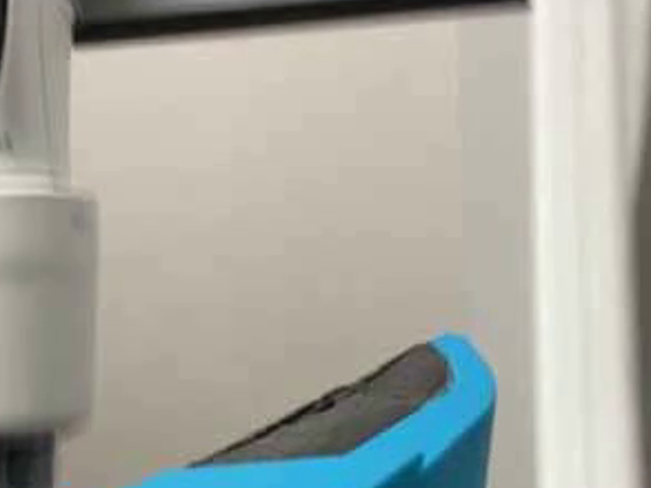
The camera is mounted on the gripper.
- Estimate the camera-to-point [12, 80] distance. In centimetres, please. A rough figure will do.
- ~22 cm.
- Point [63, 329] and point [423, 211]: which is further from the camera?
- Point [423, 211].
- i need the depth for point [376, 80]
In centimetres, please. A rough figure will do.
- ~77 cm.
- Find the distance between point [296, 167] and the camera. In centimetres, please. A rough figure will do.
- ~79 cm.
